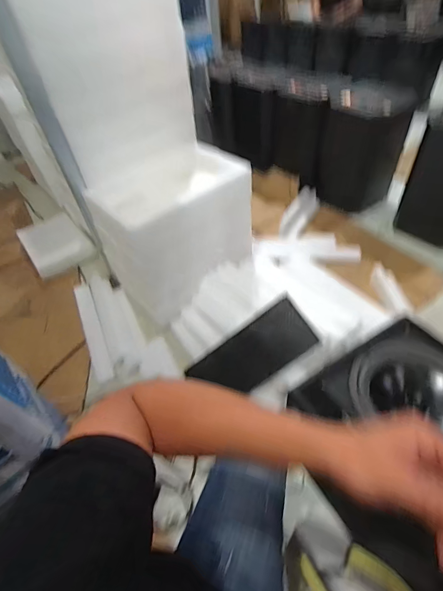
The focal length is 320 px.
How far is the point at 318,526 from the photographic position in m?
0.600

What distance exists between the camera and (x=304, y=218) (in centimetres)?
195.3

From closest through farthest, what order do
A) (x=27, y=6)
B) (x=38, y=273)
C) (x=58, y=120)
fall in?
(x=27, y=6) < (x=58, y=120) < (x=38, y=273)

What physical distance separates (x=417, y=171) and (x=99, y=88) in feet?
5.060

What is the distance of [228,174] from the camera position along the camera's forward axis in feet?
4.343

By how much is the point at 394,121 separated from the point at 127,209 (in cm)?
147.7

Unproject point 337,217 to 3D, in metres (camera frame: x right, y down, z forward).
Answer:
(0.715, -0.479, 1.970)

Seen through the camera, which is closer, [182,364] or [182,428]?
[182,428]

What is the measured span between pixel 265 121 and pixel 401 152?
86.0 centimetres

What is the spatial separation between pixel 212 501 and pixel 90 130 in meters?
1.302

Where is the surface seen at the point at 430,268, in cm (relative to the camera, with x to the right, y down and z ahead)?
(107.0, -13.6, 164.0)

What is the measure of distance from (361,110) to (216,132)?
1.105 m

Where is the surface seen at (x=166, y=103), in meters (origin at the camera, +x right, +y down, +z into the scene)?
(-0.229, -0.800, 1.336)

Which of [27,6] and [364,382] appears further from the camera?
[27,6]

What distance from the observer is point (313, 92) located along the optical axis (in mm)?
1857

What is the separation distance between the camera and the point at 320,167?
6.383 feet

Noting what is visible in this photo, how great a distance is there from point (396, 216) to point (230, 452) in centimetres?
190.1

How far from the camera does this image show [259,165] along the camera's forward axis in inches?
90.10

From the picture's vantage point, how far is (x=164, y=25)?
119.8cm

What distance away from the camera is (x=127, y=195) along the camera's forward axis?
135.1 cm

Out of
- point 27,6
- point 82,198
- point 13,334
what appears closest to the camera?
point 27,6

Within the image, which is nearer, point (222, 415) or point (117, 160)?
point (222, 415)

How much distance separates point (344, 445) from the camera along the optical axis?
28.3cm
